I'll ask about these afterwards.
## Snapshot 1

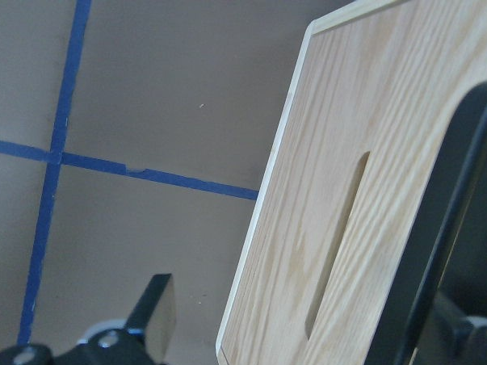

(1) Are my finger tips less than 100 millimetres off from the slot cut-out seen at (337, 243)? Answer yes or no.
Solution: Yes
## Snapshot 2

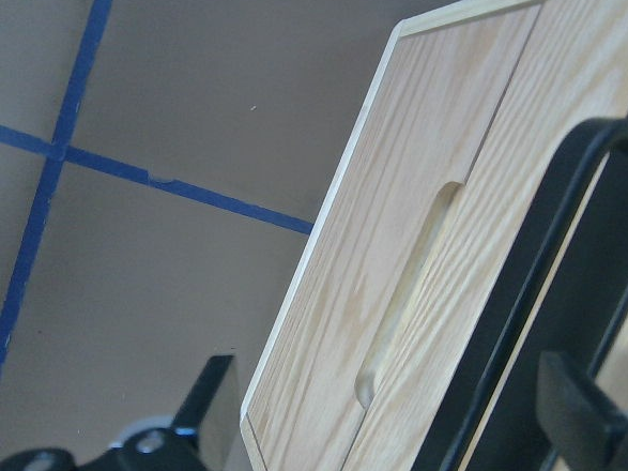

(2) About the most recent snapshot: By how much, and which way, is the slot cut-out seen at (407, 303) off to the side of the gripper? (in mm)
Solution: 14 right
